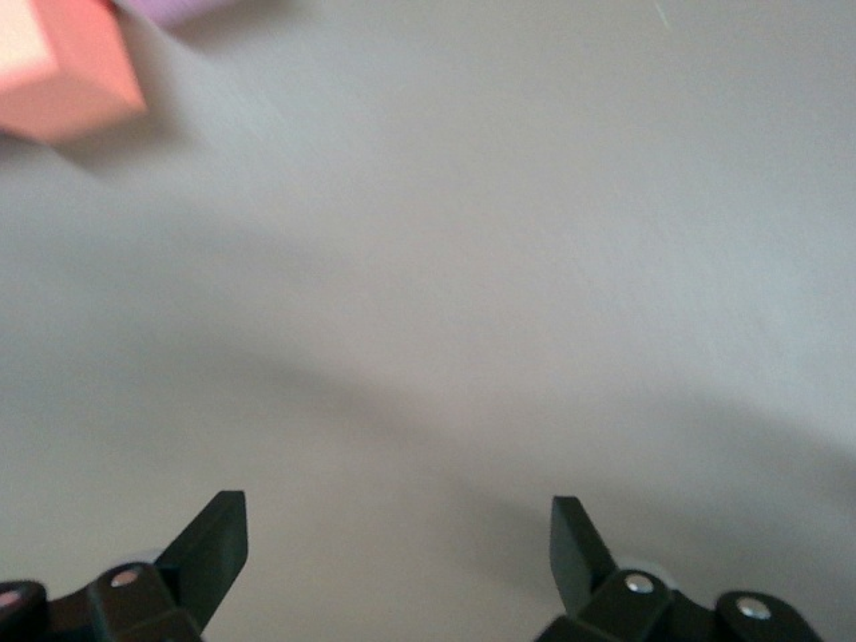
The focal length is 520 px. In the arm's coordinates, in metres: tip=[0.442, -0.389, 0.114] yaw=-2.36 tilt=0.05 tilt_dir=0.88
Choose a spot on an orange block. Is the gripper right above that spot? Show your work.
Orange block: at (67, 74)
Going straight down, the gripper lands at: (424, 419)
Offset right in the picture ≈ -0.147 m
Offset up in the picture ≈ 0.168 m
Picture right, in the arm's axes = (cos(yaw), sin(yaw)) = (cos(-2.36), sin(-2.36)) = (-0.710, -0.704)
Picture up, in the arm's axes = (-sin(yaw), cos(yaw)) = (0.704, -0.710)
Move = offset right * picture right + offset up * picture up = -0.147 * (-0.710, -0.704) + 0.168 * (0.704, -0.710) = (0.223, -0.016) m
Target = tip + move = (0.442, -0.389) + (0.223, -0.016) = (0.665, -0.405) m
Distance to move = sqrt(0.223^2 + (-0.016)^2) = 0.224 m
Lined up (within 0.02 m)? 0.224 >= 0.02, so no
